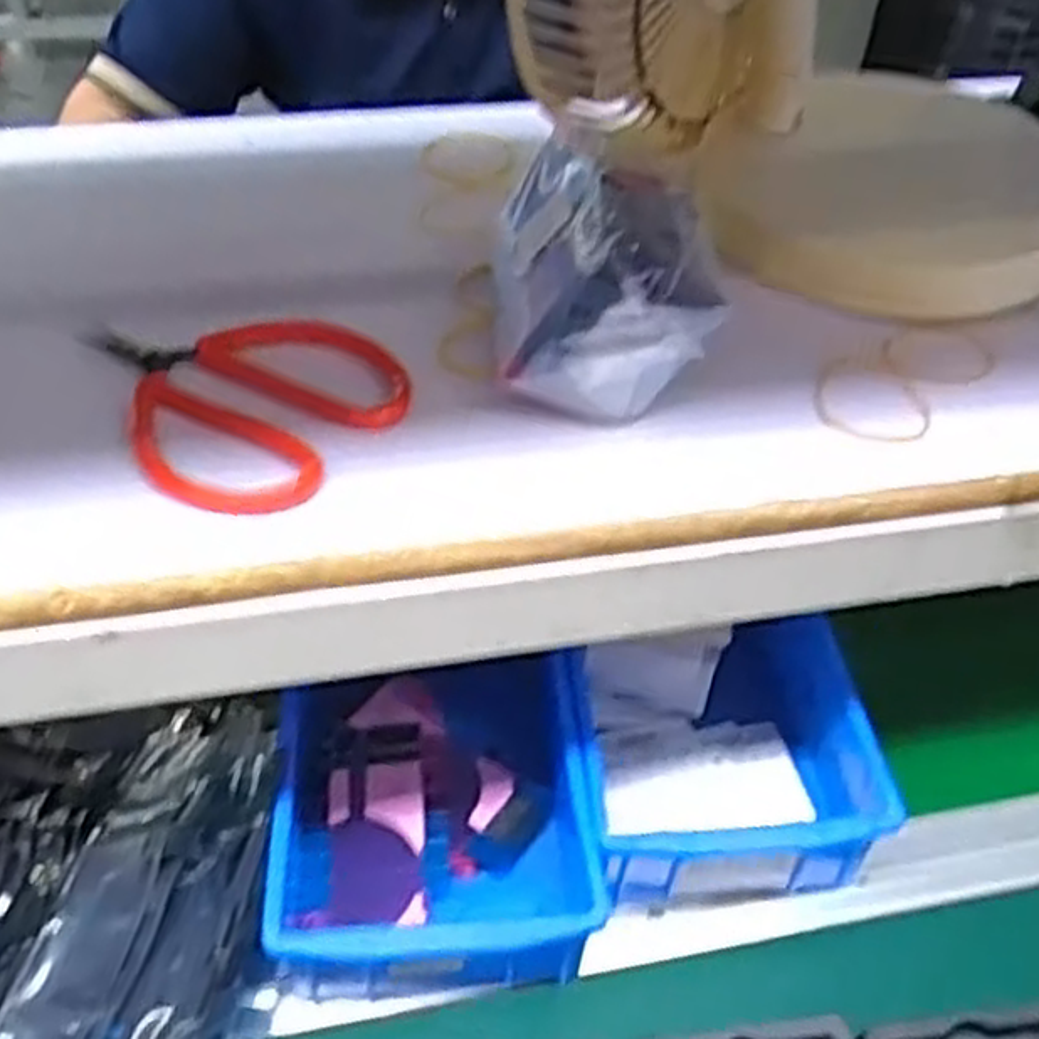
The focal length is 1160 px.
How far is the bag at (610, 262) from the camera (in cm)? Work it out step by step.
Opposite edges: (577, 145), (577, 417)
Real size ≈ 9.5 cm
Size in the image = 417 - 145 = 272 px
Depth = focal length * real size / size in the image = 1160 * 9.5 / 272 = 40.5 cm
